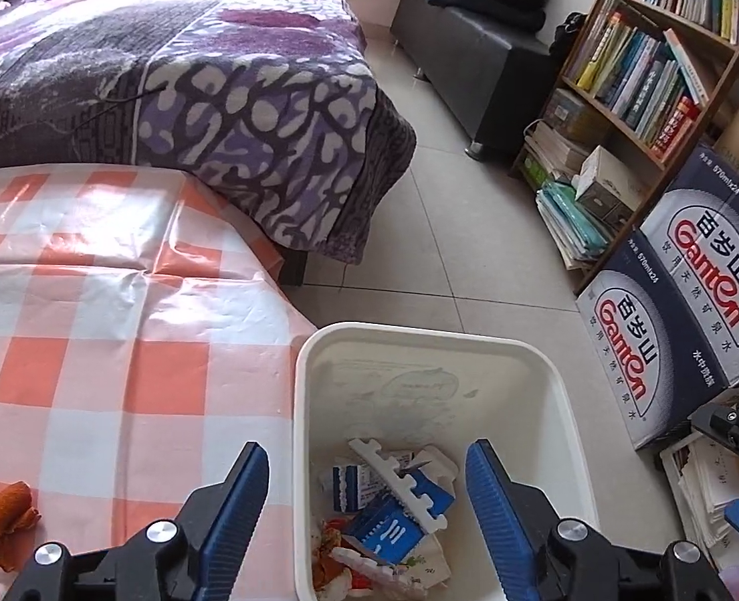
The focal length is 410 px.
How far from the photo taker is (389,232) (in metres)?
0.825

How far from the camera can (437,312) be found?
71.0 cm

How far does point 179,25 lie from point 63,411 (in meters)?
0.603

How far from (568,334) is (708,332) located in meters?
0.303

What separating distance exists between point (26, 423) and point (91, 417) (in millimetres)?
53

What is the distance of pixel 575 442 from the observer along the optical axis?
0.934 feet

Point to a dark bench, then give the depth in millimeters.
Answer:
[469,60], 1102 millimeters

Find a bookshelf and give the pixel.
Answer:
(663, 40)

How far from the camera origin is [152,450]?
209 mm

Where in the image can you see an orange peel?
[8,521]

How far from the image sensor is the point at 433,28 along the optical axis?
1.387 meters

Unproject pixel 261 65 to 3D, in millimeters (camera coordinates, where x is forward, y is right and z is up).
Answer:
(409, -121, 274)

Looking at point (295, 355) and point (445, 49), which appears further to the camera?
point (445, 49)

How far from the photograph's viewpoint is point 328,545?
1.271 feet

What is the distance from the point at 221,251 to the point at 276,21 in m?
0.469

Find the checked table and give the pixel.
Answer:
(41, 341)

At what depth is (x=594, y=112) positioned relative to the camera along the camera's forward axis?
0.859 metres

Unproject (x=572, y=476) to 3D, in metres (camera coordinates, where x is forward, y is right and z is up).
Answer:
(0.273, 0.161, -0.133)

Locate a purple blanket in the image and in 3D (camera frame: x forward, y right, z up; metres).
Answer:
[142,73], at (0.372, -0.258, 0.272)

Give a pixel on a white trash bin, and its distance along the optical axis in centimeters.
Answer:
[549,401], 32.2 centimeters

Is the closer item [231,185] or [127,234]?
[127,234]

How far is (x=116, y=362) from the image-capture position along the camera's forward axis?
9.37 inches

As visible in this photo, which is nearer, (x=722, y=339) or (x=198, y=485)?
(x=198, y=485)
